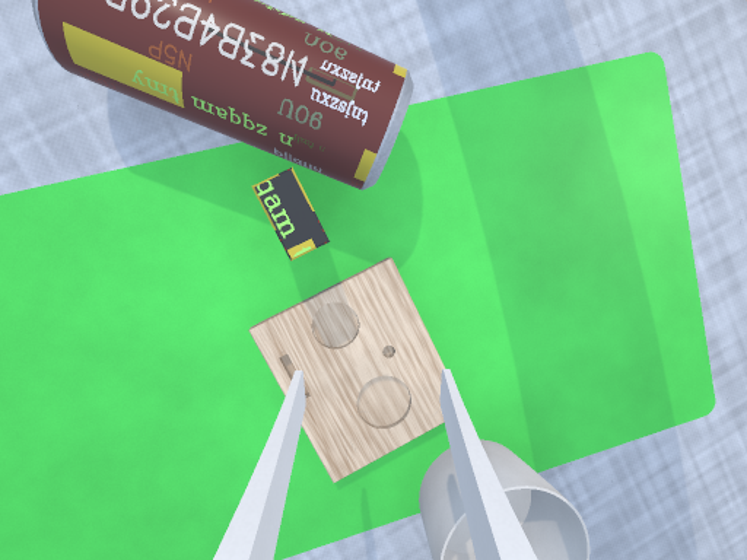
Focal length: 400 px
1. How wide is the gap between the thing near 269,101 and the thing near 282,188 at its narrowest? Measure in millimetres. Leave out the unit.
6
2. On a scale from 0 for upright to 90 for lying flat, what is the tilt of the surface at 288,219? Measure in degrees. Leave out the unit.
90
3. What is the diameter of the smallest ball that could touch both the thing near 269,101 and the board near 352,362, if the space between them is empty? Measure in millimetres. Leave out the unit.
37
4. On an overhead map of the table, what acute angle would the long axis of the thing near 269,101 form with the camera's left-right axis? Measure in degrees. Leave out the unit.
21
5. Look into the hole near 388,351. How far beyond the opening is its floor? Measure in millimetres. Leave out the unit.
5
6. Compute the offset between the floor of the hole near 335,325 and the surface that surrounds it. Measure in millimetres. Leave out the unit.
4
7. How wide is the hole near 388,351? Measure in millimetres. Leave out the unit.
7
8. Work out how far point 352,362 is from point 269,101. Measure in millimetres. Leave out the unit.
123
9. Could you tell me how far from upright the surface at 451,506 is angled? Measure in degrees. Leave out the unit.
3
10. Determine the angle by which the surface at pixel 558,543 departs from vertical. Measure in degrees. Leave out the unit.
4
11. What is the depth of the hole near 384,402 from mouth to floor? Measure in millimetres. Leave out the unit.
4
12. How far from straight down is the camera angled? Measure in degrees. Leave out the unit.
9
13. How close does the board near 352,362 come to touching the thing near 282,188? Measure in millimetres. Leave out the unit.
21
